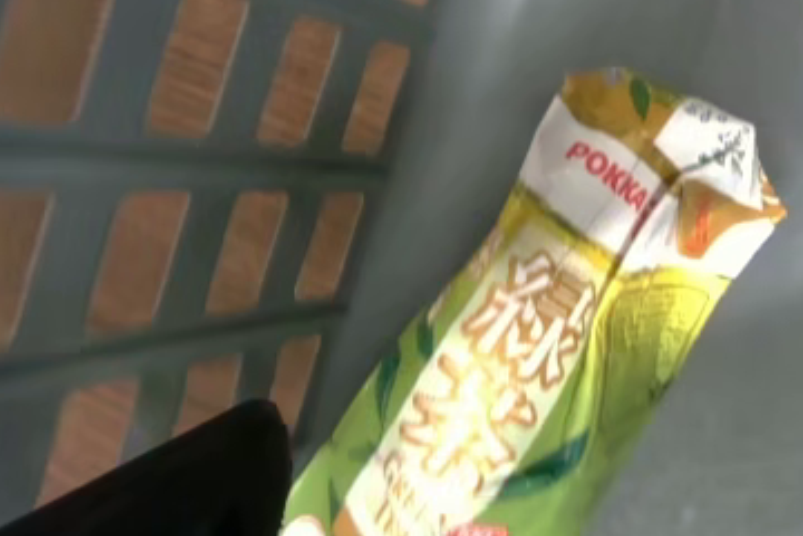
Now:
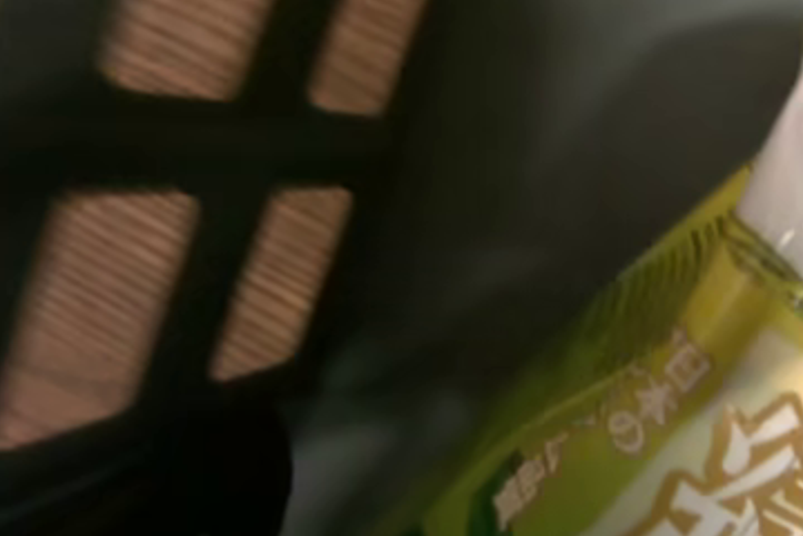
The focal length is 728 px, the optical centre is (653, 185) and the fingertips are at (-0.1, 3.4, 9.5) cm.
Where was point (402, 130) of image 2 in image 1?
[389, 161]
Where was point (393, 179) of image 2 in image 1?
[385, 185]
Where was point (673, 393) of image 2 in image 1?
[490, 250]
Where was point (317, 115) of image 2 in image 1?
[344, 153]
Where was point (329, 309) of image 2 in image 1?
[353, 261]
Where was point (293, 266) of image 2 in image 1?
[335, 235]
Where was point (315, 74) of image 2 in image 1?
[344, 133]
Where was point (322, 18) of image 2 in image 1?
[346, 104]
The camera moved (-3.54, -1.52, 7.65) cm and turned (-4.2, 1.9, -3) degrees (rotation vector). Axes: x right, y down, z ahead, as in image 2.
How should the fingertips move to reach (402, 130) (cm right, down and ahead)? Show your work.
Same point in image 1: (389, 161)
Lens distortion: small
Without the rotation = (389, 161) rotated by (4.2, -1.9, 3) degrees = (363, 92)
Disparity in x = 363 - 402 = -39 px
Pixels from centre = 363 - 653 = -290 px
Depth = (focal length * move right - pixels from centre * move ahead) / disparity = (728 * (-3.54) - (-290) * 7.65) / (-39) = (-2577.12 - (-2218.5)) / (-39) = -358.62 / (-39) = 9.2 cm
Right of the camera = (x - centre x) * depth / focal length = (402 - 653) * 9.2 / 728 = -3.2 cm
Down from the camera = (y - centre y) * depth / focal length = (130 - 185) * 9.2 / 728 = -0.7 cm
From the fingertips = (right, down, depth) - fingertips = (-3.2, -0.7, 9.2) - (-0.1, 3.4, 9.5) = (-3.1, -4.1, -0.3) cm
Is that point where the fingertips would close? no
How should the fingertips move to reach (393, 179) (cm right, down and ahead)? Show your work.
Same point in image 1: (385, 185)
Lens distortion: small
Without the rotation = (385, 185) rotated by (4.2, -1.9, 3) degrees = (358, 116)
Disparity in y = 116 - 179 = -63 px
Pixels from centre = 116 - 185 = -69 px
Depth = (focal length * move down - pixels from centre * move ahead) / disparity = (728 * (-1.52) - (-69) * 7.65) / (-63) = (-1106.56 - (-527.85)) / (-63) = -578.71 / (-63) = 9.2 cm
Right of the camera = (x - centre x) * depth / focal length = (393 - 653) * 9.2 / 728 = -3.3 cm
Down from the camera = (y - centre y) * depth / focal length = (179 - 185) * 9.2 / 728 = -0.1 cm
From the fingertips = (right, down, depth) - fingertips = (-3.3, -0.1, 9.2) - (-0.1, 3.4, 9.5) = (-3.2, -3.5, -0.3) cm
Is that point where the fingertips would close? no
